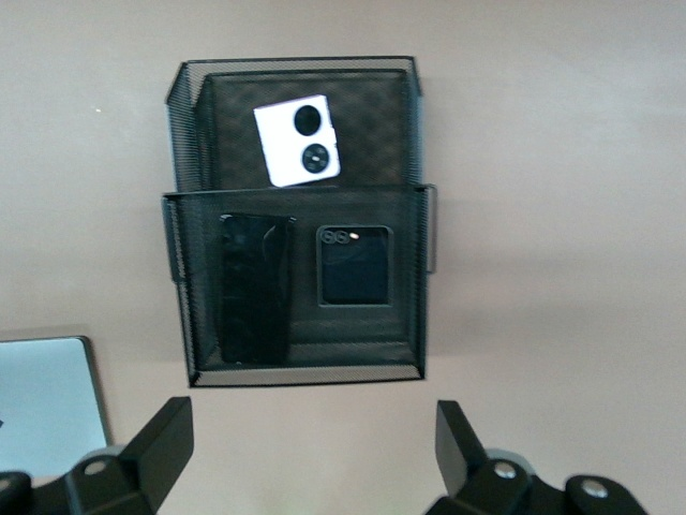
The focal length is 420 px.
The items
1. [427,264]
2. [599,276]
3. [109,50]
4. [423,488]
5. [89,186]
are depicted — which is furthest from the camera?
[423,488]

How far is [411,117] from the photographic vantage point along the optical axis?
0.468 m

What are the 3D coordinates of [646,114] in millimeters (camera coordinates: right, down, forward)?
(379, -182, 517)

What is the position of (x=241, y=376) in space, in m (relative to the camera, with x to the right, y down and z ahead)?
(-0.109, 0.122, 0.432)

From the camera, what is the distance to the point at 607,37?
49.7cm

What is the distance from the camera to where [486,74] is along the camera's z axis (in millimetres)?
504

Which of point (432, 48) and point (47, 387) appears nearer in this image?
point (432, 48)

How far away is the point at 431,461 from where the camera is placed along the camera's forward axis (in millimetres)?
622

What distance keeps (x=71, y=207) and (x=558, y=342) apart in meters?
0.682

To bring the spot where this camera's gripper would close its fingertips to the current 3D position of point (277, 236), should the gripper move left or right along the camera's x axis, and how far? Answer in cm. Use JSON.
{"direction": "left", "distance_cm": 5.6}

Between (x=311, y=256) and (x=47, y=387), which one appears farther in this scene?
(x=47, y=387)

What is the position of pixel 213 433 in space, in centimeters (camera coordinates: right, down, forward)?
(-19.4, 25.7, 60.7)

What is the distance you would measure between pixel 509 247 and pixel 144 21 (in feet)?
1.745

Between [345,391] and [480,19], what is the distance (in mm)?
512

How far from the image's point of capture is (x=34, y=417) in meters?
0.590

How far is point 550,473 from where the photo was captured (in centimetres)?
62.9

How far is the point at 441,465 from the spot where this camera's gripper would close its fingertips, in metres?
0.051

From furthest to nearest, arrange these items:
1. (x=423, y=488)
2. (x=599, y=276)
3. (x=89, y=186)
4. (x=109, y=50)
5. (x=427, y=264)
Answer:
(x=423, y=488), (x=599, y=276), (x=89, y=186), (x=109, y=50), (x=427, y=264)

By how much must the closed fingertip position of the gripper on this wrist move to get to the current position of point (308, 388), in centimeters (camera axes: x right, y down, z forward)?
(-4.3, 12.6, 42.9)

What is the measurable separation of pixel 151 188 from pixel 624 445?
770mm

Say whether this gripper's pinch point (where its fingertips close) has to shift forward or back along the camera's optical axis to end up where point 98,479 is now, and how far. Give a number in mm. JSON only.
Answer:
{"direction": "back", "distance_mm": 62}

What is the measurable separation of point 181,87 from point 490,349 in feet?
1.657

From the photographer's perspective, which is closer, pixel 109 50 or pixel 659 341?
pixel 109 50

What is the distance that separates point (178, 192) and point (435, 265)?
332 millimetres

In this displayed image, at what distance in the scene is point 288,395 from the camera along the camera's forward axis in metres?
0.594

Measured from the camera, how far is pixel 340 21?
1.607 feet

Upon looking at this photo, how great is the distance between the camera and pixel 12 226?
0.534 m
